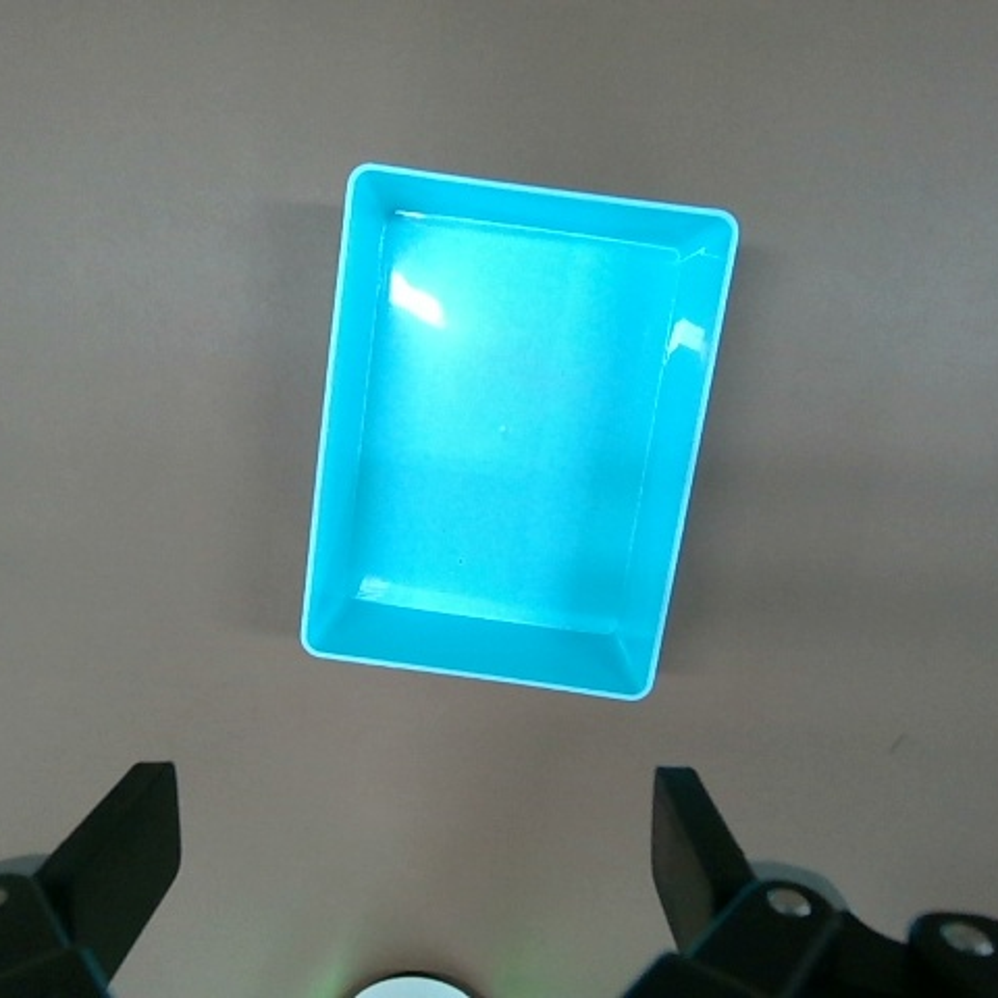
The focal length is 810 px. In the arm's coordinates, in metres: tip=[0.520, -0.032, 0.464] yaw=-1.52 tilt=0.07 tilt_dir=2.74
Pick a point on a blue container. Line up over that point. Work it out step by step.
Blue container: at (333, 500)
Where the gripper would land: (471, 496)
Error right in the image: about -0.095 m
Error up in the image: about 0.008 m
Image right, in the arm's axes = (cos(yaw), sin(yaw)) = (cos(-1.52), sin(-1.52)) = (0.051, -0.999)
Image up, in the arm's axes = (-sin(yaw), cos(yaw)) = (0.999, 0.051)
Move = error right * image right + error up * image up = -0.095 * (0.051, -0.999) + 0.008 * (0.999, 0.051) = (0.003, 0.095) m
Target = tip + move = (0.520, -0.032) + (0.003, 0.095) = (0.523, 0.063) m
Distance to move = sqrt(0.003^2 + 0.095^2) = 0.095 m
Lined up to begin with (within 0.02 m)? 0.095 >= 0.02, so no
